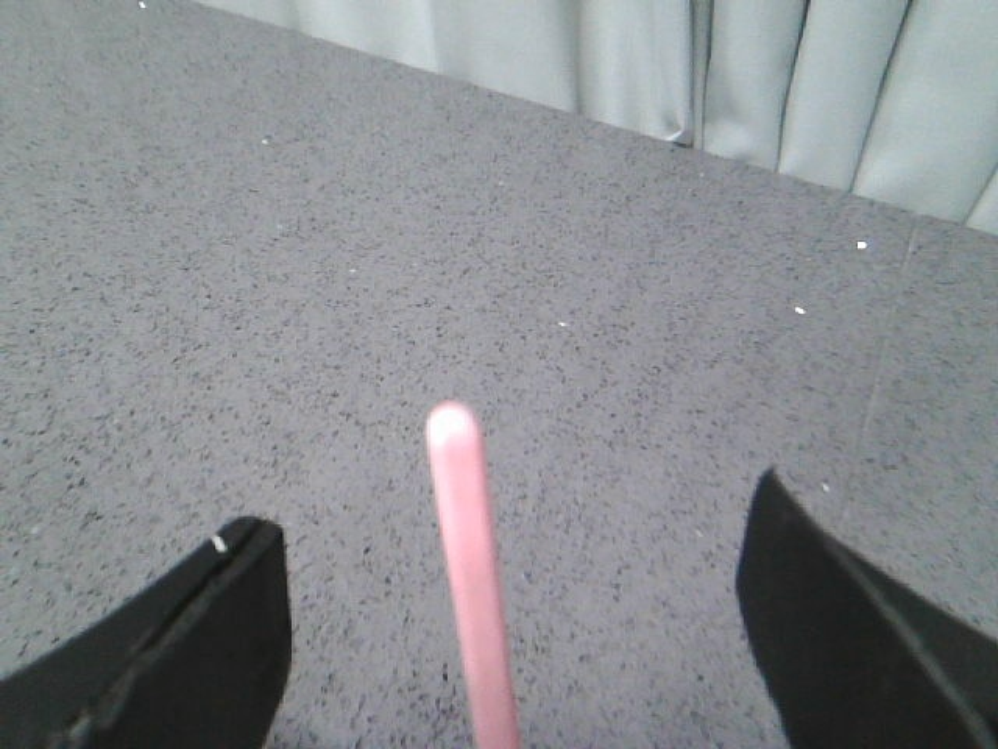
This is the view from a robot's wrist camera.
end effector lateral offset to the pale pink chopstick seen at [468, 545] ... Left by 0.007 m
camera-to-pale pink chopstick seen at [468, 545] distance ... 0.110 m
